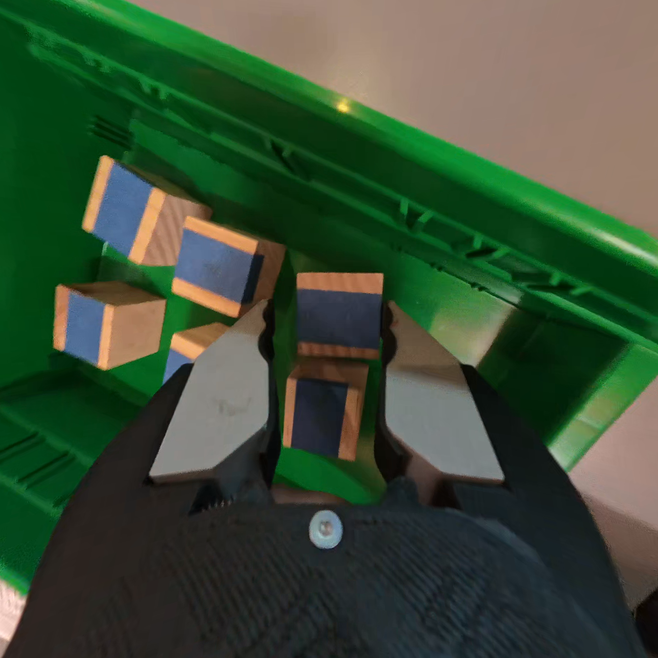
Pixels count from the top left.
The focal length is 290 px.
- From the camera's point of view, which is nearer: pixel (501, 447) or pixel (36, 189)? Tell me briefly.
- Comparing how far pixel (501, 447) and pixel (36, 189) are from the camera, the nearer is pixel (501, 447).
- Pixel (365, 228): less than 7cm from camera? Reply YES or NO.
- NO
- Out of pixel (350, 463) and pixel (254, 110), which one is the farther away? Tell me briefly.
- Of the two, pixel (350, 463) and pixel (254, 110), the farther is pixel (350, 463).
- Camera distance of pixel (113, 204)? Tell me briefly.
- The range from the camera to pixel (113, 204) is 14.4cm.
